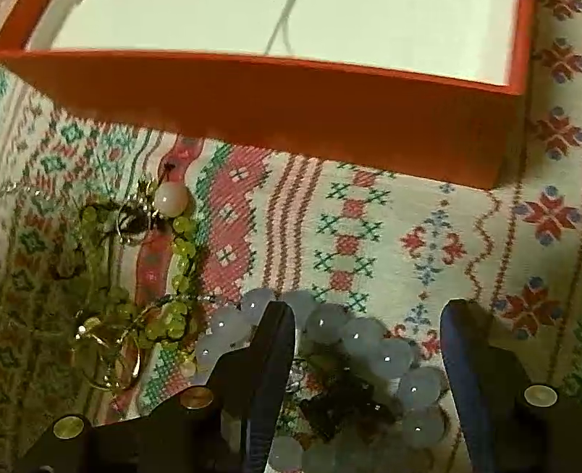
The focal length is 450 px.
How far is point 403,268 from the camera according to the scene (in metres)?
0.124

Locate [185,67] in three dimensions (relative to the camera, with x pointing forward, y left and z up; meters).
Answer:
(0.099, 0.026, 0.039)

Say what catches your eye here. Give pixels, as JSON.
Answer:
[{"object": "pale blue bead bracelet", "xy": [353, 363]}]

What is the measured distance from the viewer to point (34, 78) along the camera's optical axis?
14.1cm

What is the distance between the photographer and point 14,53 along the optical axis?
0.124 m

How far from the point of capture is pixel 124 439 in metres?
0.072

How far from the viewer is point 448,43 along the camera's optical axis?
0.098 meters

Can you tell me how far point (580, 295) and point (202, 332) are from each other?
4.57 inches

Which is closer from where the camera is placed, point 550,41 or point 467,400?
point 467,400

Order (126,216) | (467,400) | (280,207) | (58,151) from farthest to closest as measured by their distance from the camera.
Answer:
1. (58,151)
2. (126,216)
3. (280,207)
4. (467,400)

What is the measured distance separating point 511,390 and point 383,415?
0.166 feet

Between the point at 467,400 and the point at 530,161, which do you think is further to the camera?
the point at 530,161

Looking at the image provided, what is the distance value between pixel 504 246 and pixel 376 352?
0.155 ft

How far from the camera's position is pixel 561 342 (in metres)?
0.104

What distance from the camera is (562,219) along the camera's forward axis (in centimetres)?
10.8

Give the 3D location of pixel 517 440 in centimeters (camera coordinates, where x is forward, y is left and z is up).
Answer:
(6.7, -3.9, -3.8)

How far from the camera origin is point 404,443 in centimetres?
11.7

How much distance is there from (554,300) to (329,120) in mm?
78
